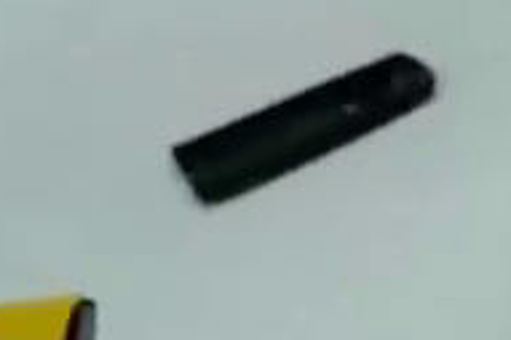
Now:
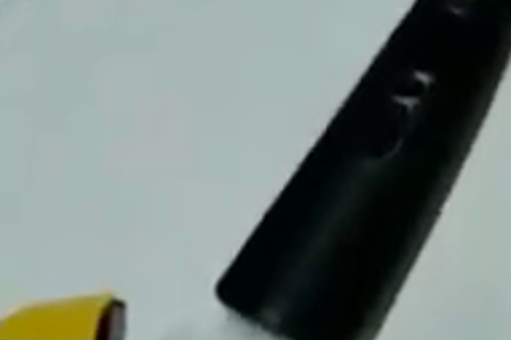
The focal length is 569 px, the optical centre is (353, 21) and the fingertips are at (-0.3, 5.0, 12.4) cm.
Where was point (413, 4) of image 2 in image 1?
[374, 68]
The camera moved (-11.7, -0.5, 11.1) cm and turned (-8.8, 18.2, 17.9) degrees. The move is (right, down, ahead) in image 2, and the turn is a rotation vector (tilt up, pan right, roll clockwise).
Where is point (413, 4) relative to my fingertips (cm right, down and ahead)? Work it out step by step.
Same point in image 1: (374, 68)
Lens distortion: small
Corrected for the turn = (374, 68) rotated by (8.8, -18.2, -17.9) degrees = (192, 1)
Parallax in x = 192 − 413 = -221 px
Pixels from centre = 192 − 353 = -161 px
Depth = (focal length × move right − pixels from centre × move ahead) / parallax = (569 × (-11.7) − (-161) × 11.1) / (-221) = (-6657.3 − (-1787.1)) / (-221) = -4870.2 / (-221) = 22.0 cm
Right of the camera = (x − centre x) × depth / focal length = (413 − 353) × 22.0 / 569 = 2.3 cm
Down from the camera = (y − centre y) × depth / focal length = (4 − 21) × 22.0 / 569 = -0.7 cm
Offset = (right, down, depth) − fingertips = (2.3, -0.7, 22.0) − (-0.3, 5.0, 12.4) = (2.6, -5.7, 9.6) cm
Between the fingers? no
